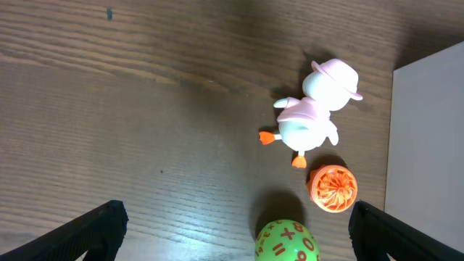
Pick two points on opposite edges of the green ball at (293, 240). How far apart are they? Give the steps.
Actual size ≈ 5.7 cm
Opposite edges: (257, 240), (315, 240)
Apparent size = 315 - 257 = 58 px
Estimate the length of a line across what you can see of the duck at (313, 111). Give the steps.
Actual size ≈ 10.2 cm
Opposite edges: (288, 146), (347, 65)
Apparent size = sqrt((347 - 288)^2 + (146 - 65)^2) = 100 px
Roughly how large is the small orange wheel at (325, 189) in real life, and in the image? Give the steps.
Actual size ≈ 5.3 cm
Opposite edges: (308, 189), (357, 189)
Apparent size = 357 - 308 = 49 px
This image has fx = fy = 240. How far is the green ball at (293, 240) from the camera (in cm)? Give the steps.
Depth = focal length * actual size / apparent size = 240 * 5.7 / 58 = 23.6 cm
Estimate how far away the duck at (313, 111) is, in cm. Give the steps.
Depth = focal length * actual size / apparent size = 240 * 10.2 / 100 = 24.5 cm
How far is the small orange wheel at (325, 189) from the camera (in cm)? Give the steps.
Depth = focal length * actual size / apparent size = 240 * 5.3 / 49 = 26.0 cm
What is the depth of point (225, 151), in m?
0.28
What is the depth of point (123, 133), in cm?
27.2
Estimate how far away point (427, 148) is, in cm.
23.4
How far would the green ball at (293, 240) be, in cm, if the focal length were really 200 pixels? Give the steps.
Depth = focal length * actual size / apparent size = 200 * 5.7 / 58 = 19.7 cm
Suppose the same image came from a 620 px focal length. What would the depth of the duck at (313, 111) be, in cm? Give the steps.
Depth = focal length * actual size / apparent size = 620 * 10.2 / 100 = 63.2 cm
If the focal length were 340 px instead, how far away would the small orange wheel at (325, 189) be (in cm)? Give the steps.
Depth = focal length * actual size / apparent size = 340 * 5.3 / 49 = 36.8 cm
